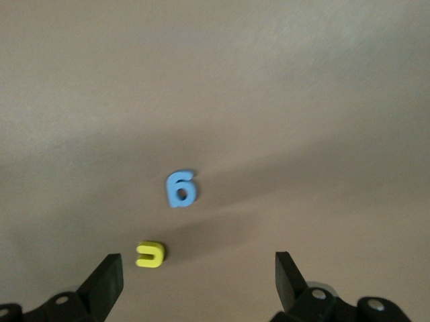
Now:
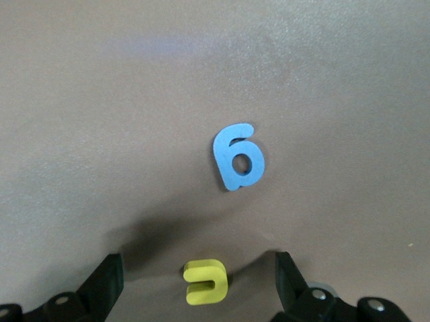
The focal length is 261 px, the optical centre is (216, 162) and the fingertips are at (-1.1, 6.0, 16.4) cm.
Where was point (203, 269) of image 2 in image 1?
[150, 247]
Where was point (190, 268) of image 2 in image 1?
[142, 245]
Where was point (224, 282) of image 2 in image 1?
[160, 257]
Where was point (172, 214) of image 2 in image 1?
[137, 212]
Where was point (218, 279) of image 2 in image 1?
[157, 254]
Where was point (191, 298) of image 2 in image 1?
[139, 262]
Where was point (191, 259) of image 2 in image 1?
[144, 240]
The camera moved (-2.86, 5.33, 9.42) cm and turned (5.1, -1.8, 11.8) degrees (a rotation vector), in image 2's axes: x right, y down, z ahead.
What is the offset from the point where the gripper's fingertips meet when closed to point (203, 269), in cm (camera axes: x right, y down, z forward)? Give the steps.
In image 1: (150, 247)
Lens distortion: small
Corrected for the turn = (150, 247) rotated by (-5.1, 1.8, -11.8) degrees = (178, 284)
Disparity in x = 178 - 203 = -25 px
Pixels from centre = 178 - 216 = -38 px
Depth = (focal length · move right - pixels from centre · move ahead) / disparity = (261 · (-2.86) - (-38) · 9.42) / (-25) = (-746.46 - (-357.96)) / (-25) = -388.5 / (-25) = 15.5 cm
Right of the camera = (x - centre x) · depth / focal length = (203 - 216) · 15.5 / 261 = -0.8 cm
Down from the camera = (y - centre y) · depth / focal length = (269 - 162) · 15.5 / 261 = 6.4 cm
From the fingertips = (right, down, depth) - fingertips = (-0.8, 6.4, 15.5) - (-1.1, 6.0, 16.4) = (0.3, 0.4, -0.9) cm
Would the fingertips close on that exact spot? yes
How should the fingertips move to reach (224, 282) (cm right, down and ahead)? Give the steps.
In image 1: (160, 257)
Lens distortion: small
Corrected for the turn = (160, 257) rotated by (-5.1, 1.8, -11.8) degrees = (190, 293)
Disparity in x = 190 - 224 = -34 px
Pixels from centre = 190 - 216 = -26 px
Depth = (focal length · move right - pixels from centre · move ahead) / disparity = (261 · (-2.86) - (-26) · 9.42) / (-34) = (-746.46 - (-244.92)) / (-34) = -501.54 / (-34) = 14.8 cm
Right of the camera = (x - centre x) · depth / focal length = (224 - 216) · 14.8 / 261 = 0.5 cm
Down from the camera = (y - centre y) · depth / focal length = (282 - 162) · 14.8 / 261 = 6.8 cm
From the fingertips = (right, down, depth) - fingertips = (0.5, 6.8, 14.8) - (-1.1, 6.0, 16.4) = (1.6, 0.8, -1.6) cm
Would the fingertips close on that exact spot? yes
